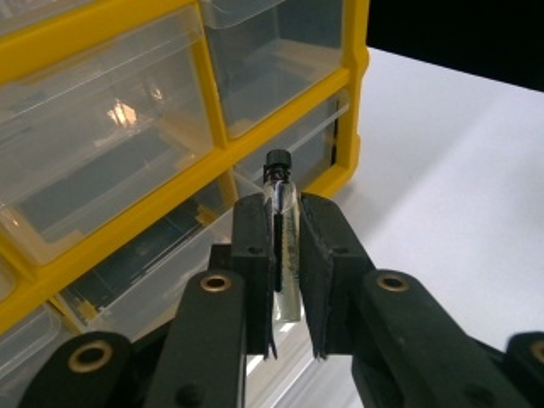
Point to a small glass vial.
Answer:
(281,247)

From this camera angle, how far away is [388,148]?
1.295 feet

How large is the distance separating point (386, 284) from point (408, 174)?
0.31 meters

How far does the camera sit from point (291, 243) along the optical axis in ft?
0.36

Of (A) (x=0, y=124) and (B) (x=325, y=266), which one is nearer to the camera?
(B) (x=325, y=266)

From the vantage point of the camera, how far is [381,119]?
430 mm

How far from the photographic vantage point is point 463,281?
28.3cm

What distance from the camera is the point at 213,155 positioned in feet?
0.72

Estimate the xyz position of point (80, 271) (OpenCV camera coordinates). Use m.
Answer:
(-0.096, 0.034, 0.177)

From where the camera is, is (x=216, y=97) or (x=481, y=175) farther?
(x=481, y=175)

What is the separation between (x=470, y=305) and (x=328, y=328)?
232mm

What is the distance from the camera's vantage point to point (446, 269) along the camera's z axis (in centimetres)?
29.2

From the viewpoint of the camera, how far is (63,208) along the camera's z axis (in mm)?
164

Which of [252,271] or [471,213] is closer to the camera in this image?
[252,271]

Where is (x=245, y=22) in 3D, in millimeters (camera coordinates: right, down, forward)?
(-14, -96, 194)

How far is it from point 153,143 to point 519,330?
26.3 centimetres

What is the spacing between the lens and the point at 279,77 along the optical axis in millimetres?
233

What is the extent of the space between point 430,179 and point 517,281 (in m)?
0.12
